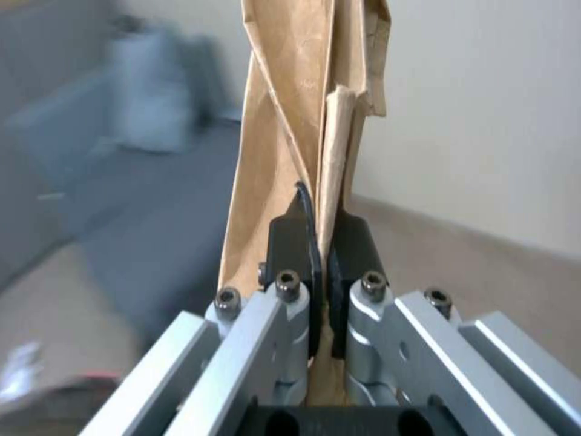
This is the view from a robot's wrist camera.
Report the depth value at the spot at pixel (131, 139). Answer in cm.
Its depth is about 139.2 centimetres.
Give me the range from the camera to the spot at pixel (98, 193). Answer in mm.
Looks like 1299 millimetres.
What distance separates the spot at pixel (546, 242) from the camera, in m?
Maybe 0.818 metres.
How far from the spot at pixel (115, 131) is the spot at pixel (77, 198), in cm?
The distance is about 46.4 centimetres.
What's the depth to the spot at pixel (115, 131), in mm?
Somewhere near 1697 millimetres.
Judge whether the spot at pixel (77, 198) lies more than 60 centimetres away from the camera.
yes
